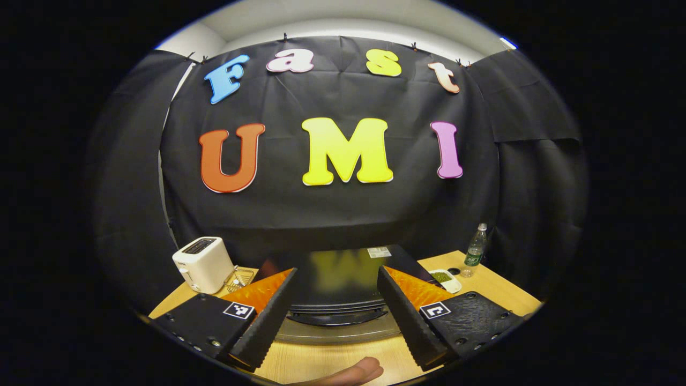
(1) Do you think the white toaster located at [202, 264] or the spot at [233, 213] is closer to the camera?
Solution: That's the white toaster located at [202, 264].
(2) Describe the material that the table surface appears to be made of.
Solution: Light-coloured wood
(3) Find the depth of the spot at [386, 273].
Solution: Approximately 12.2 cm.
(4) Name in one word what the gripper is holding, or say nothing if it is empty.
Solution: Nothing
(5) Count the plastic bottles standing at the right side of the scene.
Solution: One bottle
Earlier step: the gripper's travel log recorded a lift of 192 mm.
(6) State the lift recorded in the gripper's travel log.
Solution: 192 mm
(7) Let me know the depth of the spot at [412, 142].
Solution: Roughly 59.4 cm.
